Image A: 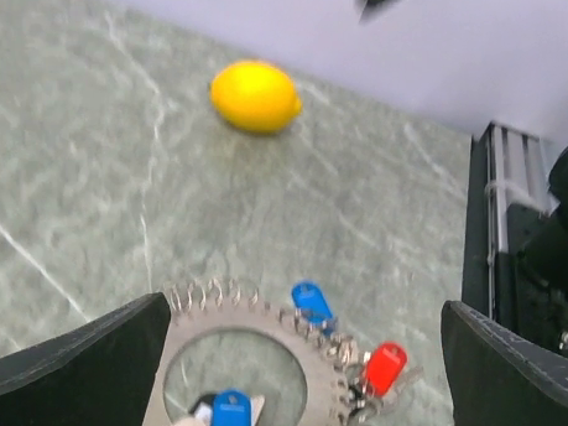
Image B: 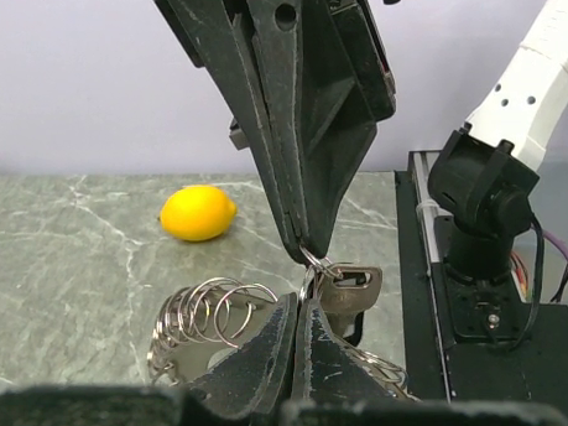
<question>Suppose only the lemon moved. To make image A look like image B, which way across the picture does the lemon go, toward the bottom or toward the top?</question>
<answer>Toward the bottom.</answer>
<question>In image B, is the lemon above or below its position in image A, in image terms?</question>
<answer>Below.</answer>
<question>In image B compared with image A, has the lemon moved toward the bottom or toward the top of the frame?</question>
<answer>Toward the bottom.</answer>
